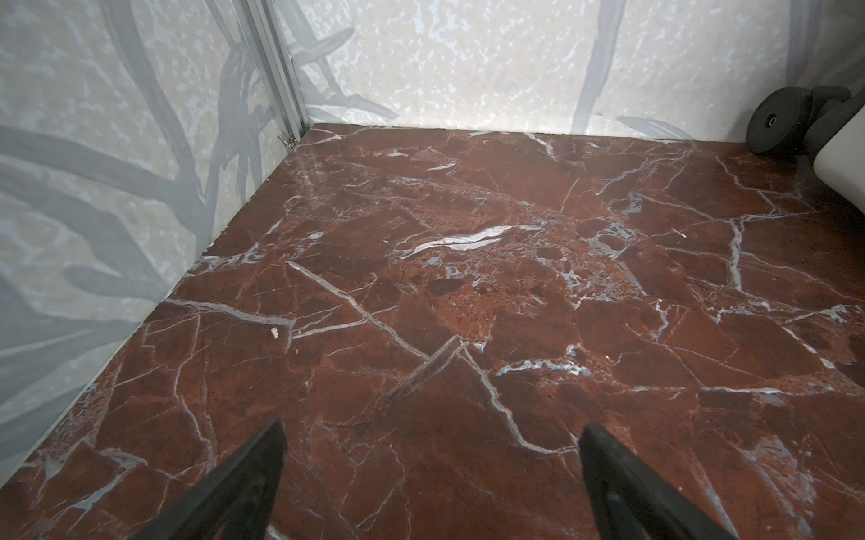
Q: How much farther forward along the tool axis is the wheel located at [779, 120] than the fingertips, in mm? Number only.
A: 268
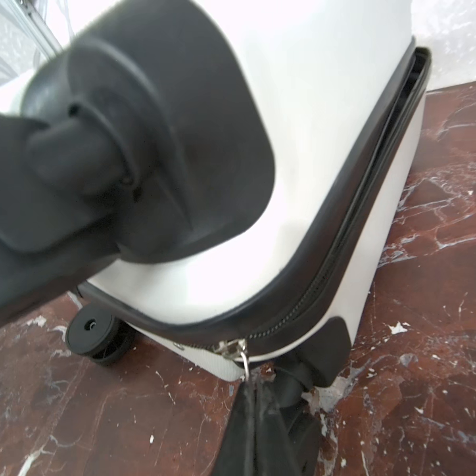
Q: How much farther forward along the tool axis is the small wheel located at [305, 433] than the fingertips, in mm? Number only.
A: 32
